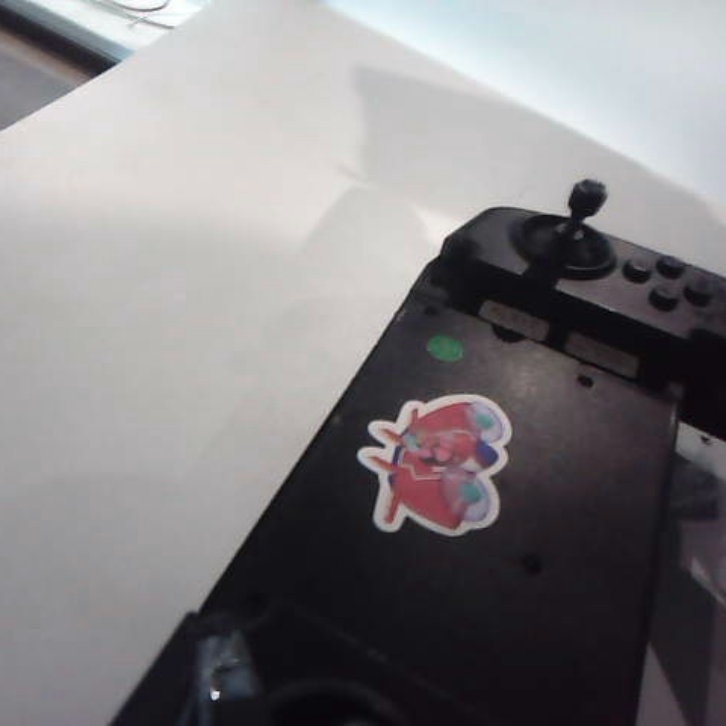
Of the pinkish sticker at (437, 460) and the small green light at (445, 348), the one with less distance to the fingertips is the pinkish sticker.
